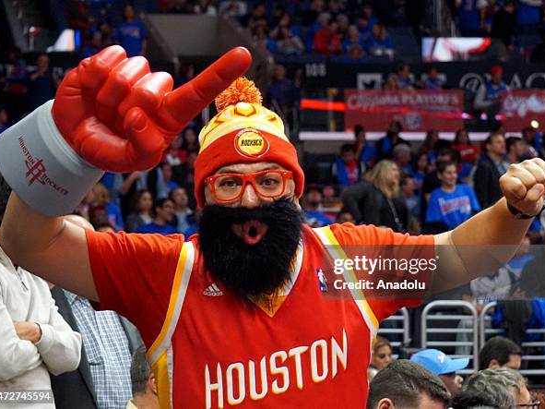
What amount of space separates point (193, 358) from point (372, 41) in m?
17.0

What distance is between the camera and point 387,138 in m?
14.8

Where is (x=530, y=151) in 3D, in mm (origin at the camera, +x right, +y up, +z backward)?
(2779, 566, -13079)

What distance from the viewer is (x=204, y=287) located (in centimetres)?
334

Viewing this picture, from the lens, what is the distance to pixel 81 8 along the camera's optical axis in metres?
19.0

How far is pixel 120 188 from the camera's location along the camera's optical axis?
12210 mm

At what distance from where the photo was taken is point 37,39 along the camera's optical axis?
738 inches

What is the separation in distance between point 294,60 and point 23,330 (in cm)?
1367

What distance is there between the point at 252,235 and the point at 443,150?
10314 mm

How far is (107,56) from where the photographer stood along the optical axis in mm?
2877

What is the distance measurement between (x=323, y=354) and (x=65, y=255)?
74 cm

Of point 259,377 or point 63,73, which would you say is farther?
point 63,73

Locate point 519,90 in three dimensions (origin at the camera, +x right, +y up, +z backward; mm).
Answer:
(3235, 1485, -15907)

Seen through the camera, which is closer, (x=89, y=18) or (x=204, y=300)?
(x=204, y=300)

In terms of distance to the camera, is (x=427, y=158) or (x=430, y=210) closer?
(x=430, y=210)

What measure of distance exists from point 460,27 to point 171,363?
17875mm

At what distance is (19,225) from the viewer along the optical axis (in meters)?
3.08

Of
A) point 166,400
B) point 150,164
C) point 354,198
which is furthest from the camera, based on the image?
point 354,198

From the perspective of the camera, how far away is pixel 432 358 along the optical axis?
18.1 ft

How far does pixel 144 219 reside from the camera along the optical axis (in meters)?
11.2

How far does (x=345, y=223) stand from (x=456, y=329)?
4915 millimetres

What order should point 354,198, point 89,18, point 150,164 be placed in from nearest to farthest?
point 150,164
point 354,198
point 89,18

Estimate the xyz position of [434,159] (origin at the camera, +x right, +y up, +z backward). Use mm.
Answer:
(1936, 539, -14493)
